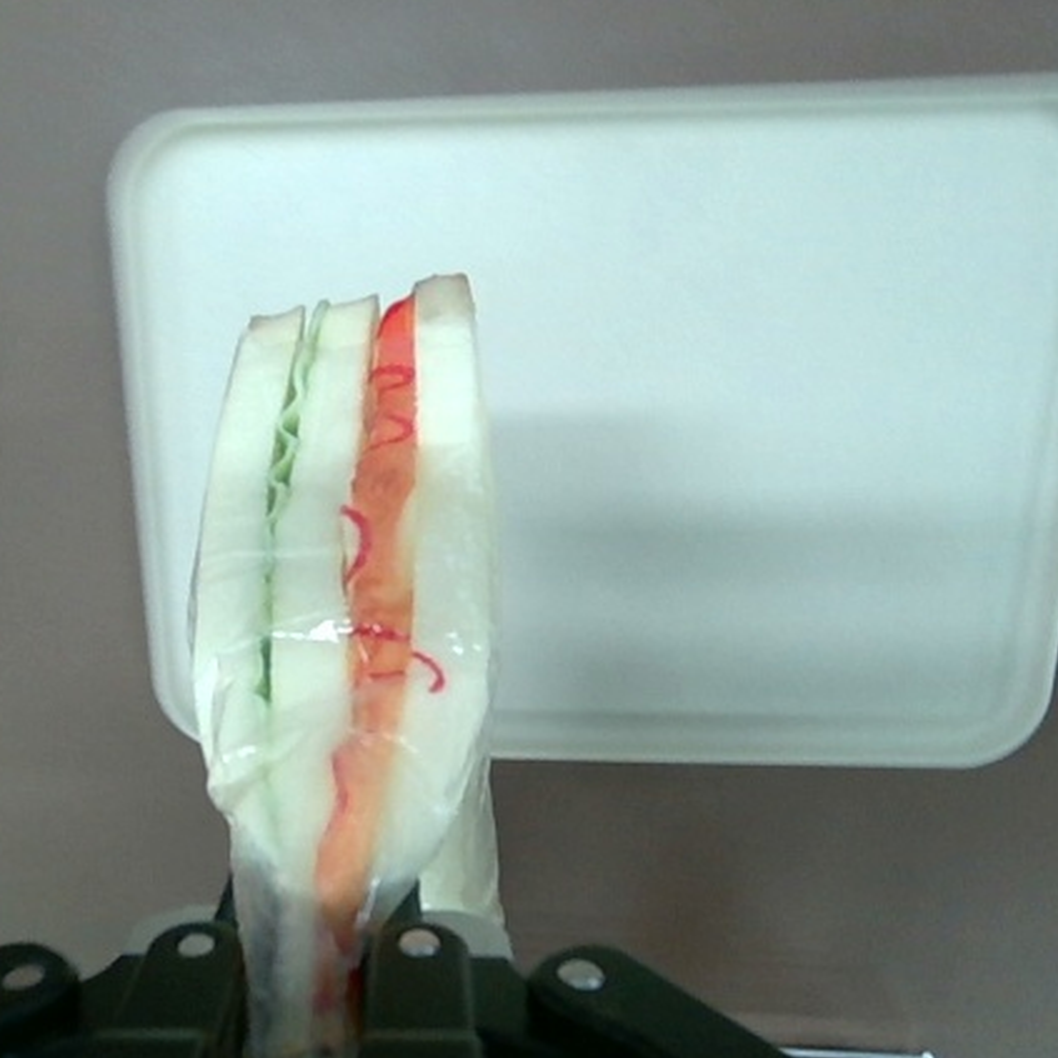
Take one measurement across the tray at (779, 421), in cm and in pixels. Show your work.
Actual span: about 27.2 cm
Edge pixels: (618, 94), (646, 761)
Span in pixels = sqrt((646 - 618)^2 + (761 - 94)^2) = 668 px
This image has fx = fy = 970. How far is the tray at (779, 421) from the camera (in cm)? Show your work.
Distance from the camera = focal length * actual span / span in pixels = 970 * 27.2 / 668 = 39.5 cm
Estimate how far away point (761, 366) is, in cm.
37.9
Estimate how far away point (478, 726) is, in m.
0.13
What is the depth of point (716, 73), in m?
0.35
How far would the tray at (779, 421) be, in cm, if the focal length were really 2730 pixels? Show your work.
Distance from the camera = focal length * actual span / span in pixels = 2730 * 27.2 / 668 = 111.2 cm
